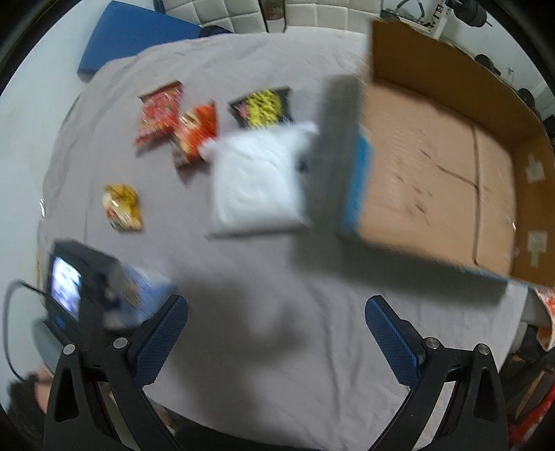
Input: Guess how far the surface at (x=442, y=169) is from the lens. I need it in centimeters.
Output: Close to 22.4 cm.
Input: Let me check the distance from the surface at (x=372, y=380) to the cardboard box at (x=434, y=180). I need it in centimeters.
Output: About 28.7 cm apart.
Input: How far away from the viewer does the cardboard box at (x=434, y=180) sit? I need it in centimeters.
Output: Roughly 22.5 cm.
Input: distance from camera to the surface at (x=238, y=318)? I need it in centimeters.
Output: Estimated at 25.8 cm.
